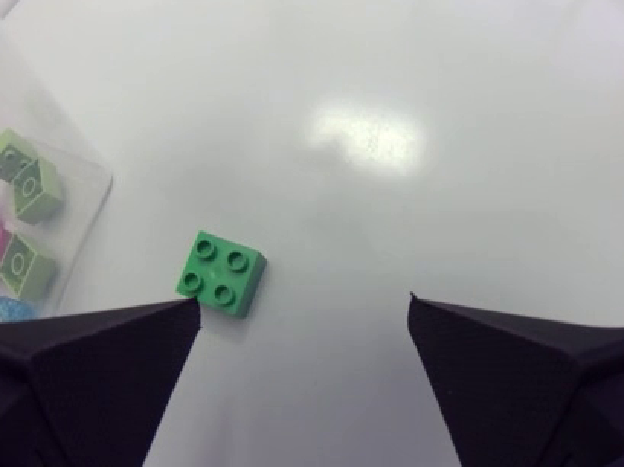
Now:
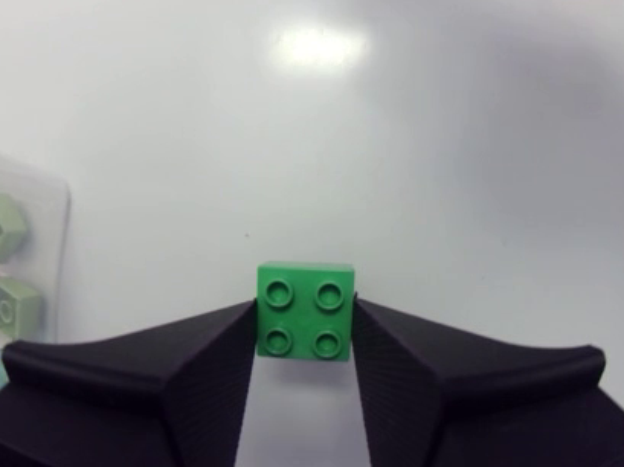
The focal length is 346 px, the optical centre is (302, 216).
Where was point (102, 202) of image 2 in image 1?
[142, 194]
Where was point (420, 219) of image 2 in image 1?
[424, 261]
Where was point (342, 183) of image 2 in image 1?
[359, 219]
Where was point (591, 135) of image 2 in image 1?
[592, 211]
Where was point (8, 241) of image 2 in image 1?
[43, 203]
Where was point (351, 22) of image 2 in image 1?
[389, 89]
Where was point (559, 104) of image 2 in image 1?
[563, 181]
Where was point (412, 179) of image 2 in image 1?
[422, 226]
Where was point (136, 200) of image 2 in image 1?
[173, 199]
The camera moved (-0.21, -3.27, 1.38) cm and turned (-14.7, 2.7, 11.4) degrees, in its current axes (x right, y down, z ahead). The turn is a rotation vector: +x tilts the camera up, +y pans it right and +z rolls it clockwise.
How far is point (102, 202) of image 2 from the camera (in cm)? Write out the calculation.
Match in image 1: (142, 194)
Lens distortion: too large to triangulate
Depth by eye ≈ 16.4 cm
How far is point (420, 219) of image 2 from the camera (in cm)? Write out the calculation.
Match in image 1: (424, 261)
Lens distortion: small
Without the rotation = (424, 261) rotated by (14.7, -2.7, -11.4) degrees = (405, 149)
Shift in y = 149 − 219 = -70 px
Pixels from centre = 149 − 216 = -67 px
Depth = (focal length × move down − pixels from centre × move ahead) / shift = (346 × (-3.27) − (-67) × 1.38) / (-70) = (-1131.42 − (-92.46)) / (-70) = -1038.96 / (-70) = 14.8 cm
